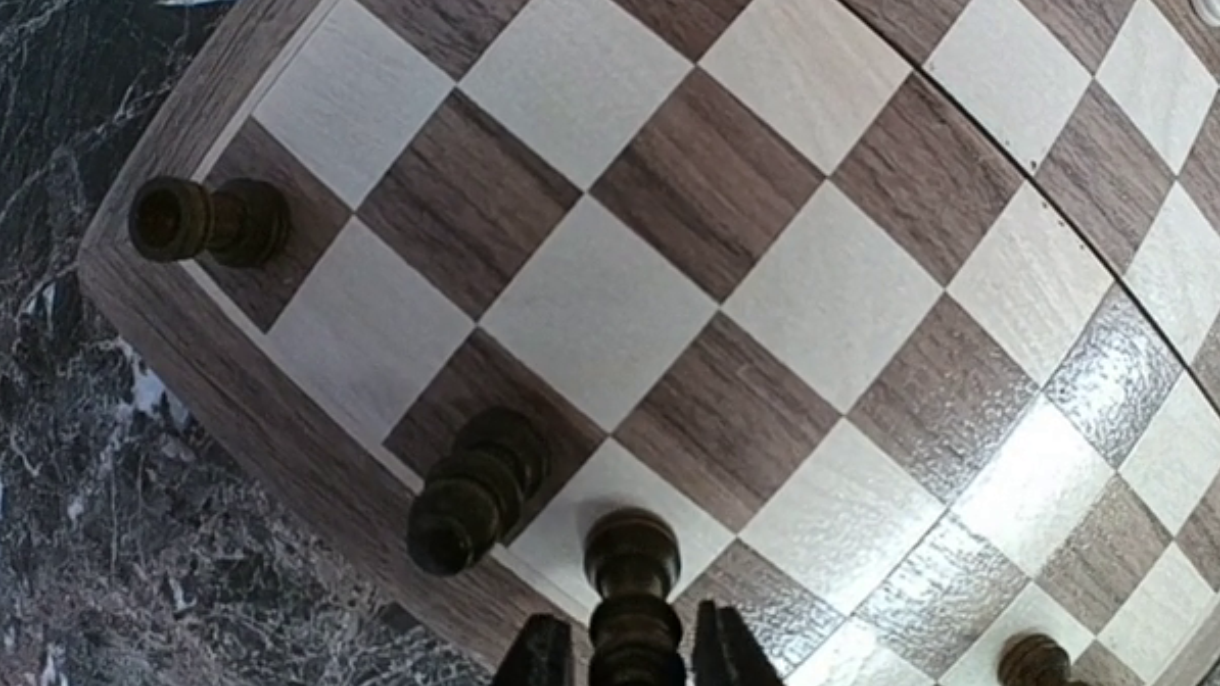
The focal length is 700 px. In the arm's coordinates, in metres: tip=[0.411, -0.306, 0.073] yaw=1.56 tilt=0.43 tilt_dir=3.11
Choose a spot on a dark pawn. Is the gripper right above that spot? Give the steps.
Dark pawn: pixel (632, 560)
Spot straight below the gripper: (635, 639)
Offset right in the image ≈ 0.000 m
Offset up in the image ≈ 0.005 m
Image right, in the arm's axes = (cos(yaw), sin(yaw)) = (cos(1.56), sin(1.56)) = (0.011, 1.000)
Image up, in the arm's axes = (-sin(yaw), cos(yaw)) = (-1.000, 0.011)
Move = offset right × image right + offset up × image up = 0.000 × (0.011, 1.000) + 0.005 × (-1.000, 0.011) = (-0.005, 0.000) m
Target = tip + move = (0.411, -0.306) + (-0.005, 0.000) = (0.406, -0.306) m
Distance to move = √((-0.005)² + 0.000²) = 0.005 m
Lined up (within 0.02 m)? 0.005 < 0.02, so yes
